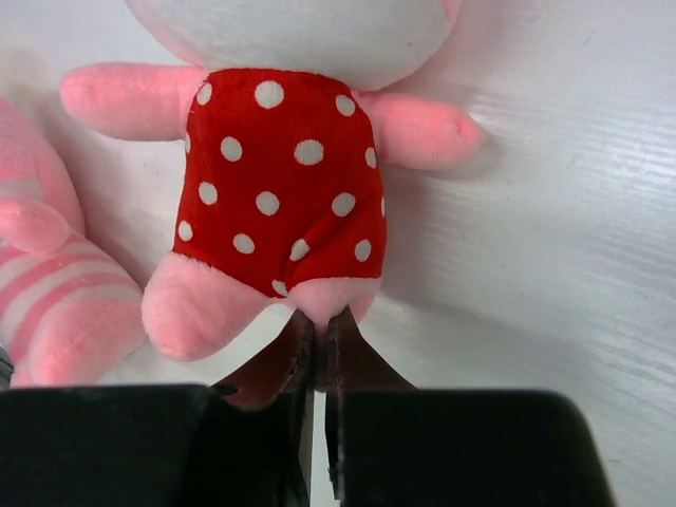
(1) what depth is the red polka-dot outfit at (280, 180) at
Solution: 127 millimeters.
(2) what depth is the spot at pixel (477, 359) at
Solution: 176 millimeters.
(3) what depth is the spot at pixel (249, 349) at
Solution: 227 millimeters.
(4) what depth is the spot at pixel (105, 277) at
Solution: 218 millimeters.
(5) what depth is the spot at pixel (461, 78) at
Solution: 161 millimeters.
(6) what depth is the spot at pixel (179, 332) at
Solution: 137 millimeters.
